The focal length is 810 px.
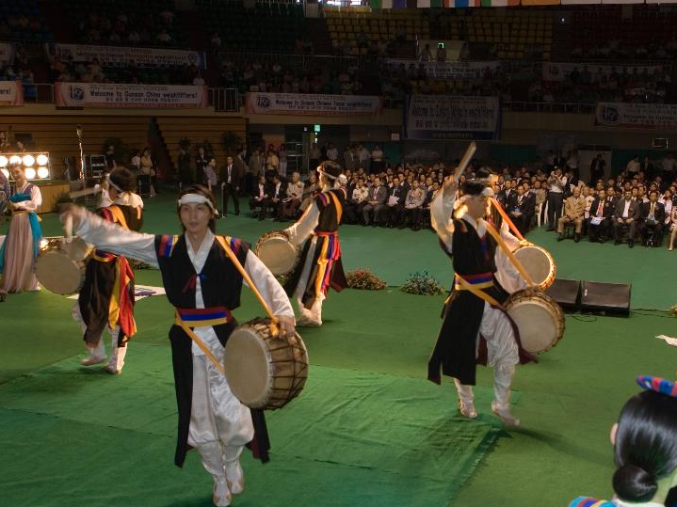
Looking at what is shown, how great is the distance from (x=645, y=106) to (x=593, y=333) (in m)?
14.6

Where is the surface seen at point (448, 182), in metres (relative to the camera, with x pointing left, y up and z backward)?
(-0.89, 0.57, -6.45)

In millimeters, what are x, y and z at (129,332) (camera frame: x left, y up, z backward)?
(1986, -763, -7988)

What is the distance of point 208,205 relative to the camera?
5.02 m

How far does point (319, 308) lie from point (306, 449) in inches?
152

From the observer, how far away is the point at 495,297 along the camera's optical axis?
6.44m

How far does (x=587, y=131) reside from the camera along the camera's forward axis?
23.3 metres

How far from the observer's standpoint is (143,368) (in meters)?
8.16

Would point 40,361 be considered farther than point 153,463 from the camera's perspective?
Yes

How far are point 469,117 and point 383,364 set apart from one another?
16.6 metres

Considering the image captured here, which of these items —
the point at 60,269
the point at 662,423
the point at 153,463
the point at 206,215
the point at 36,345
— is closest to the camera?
the point at 662,423

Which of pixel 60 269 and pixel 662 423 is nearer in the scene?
pixel 662 423

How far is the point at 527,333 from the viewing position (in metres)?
6.30

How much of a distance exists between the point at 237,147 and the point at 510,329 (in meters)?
18.8

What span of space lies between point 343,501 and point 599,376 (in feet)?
11.8

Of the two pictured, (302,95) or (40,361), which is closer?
(40,361)

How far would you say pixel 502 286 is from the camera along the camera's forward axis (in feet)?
22.0

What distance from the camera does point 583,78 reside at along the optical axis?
24727 millimetres

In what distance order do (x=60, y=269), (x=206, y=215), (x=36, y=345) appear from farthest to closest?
(x=36, y=345) → (x=60, y=269) → (x=206, y=215)

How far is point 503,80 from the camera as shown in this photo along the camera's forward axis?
25.0m

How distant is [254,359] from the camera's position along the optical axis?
182 inches

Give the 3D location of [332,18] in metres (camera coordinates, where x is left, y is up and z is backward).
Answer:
(0.16, 8.72, -30.41)

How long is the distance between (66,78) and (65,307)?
44.6ft
